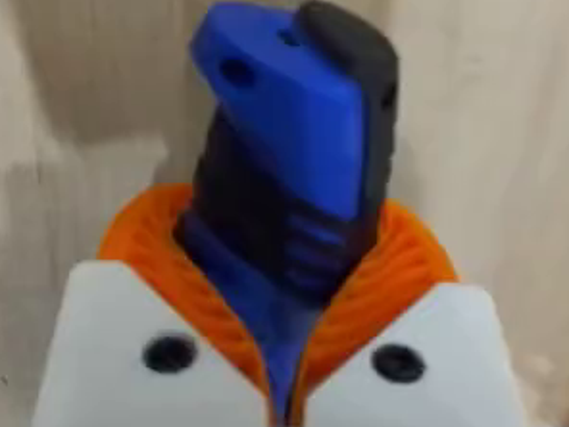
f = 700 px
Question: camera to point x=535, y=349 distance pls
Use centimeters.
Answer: 39 cm

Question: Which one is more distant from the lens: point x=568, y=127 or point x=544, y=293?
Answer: point x=544, y=293

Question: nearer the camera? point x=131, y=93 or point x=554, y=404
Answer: point x=131, y=93

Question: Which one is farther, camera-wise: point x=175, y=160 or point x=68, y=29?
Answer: point x=175, y=160

